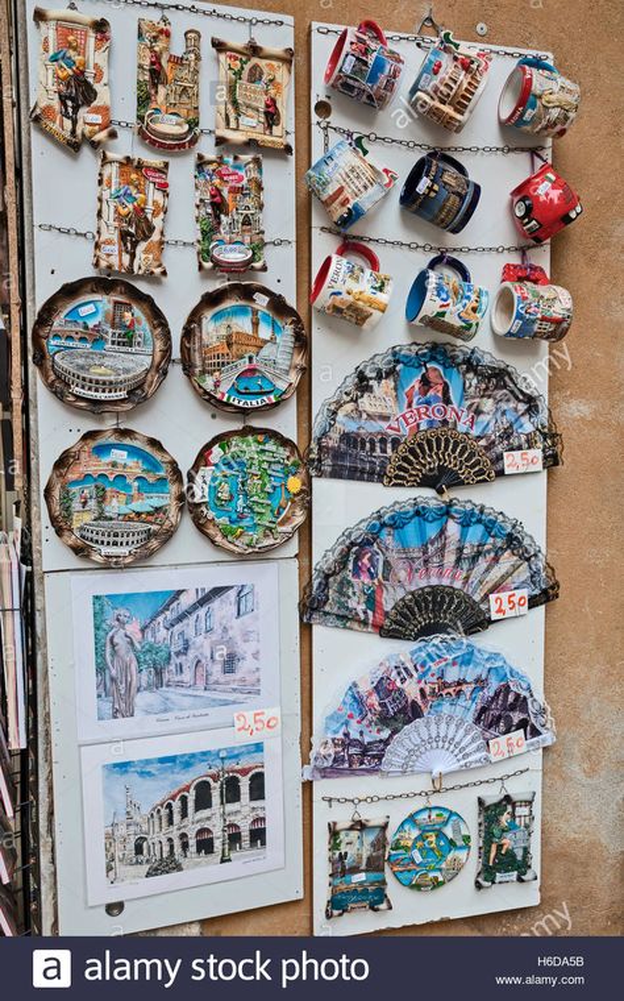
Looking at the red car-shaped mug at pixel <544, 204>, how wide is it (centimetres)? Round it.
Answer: 10
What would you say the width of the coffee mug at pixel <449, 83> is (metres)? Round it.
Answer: 0.09
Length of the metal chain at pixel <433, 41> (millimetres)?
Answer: 333
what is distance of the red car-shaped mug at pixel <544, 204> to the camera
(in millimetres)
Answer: 1610
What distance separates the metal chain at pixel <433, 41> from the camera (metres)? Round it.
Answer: 1.61
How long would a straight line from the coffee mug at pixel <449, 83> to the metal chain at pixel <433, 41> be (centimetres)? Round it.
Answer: 10
